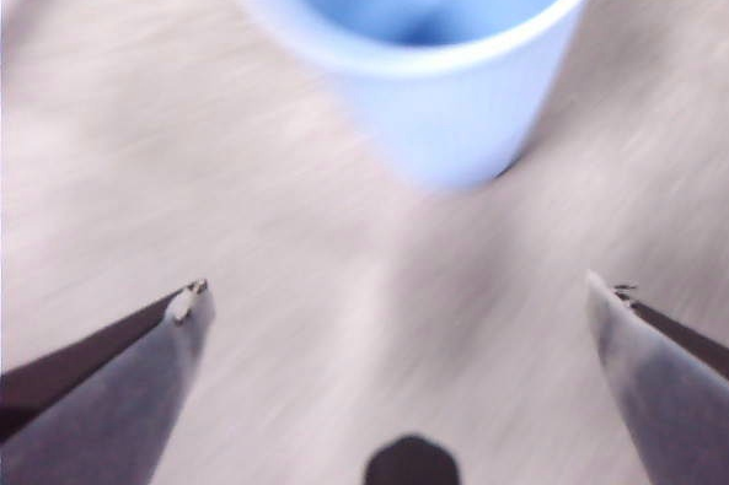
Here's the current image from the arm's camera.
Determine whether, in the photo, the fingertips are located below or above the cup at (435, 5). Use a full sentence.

In the photo, the fingertips are below the cup at (435, 5).

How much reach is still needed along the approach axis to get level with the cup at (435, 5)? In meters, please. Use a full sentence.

Along the gripper's pointing direction, the cup at (435, 5) lies ahead of the fingertips by 0.100 m.

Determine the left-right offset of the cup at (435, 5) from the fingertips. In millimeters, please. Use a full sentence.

The TCP must translate sideways to align with the cup at (435, 5), by 12 mm right.

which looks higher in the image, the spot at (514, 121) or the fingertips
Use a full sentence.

The spot at (514, 121) is higher in the image.

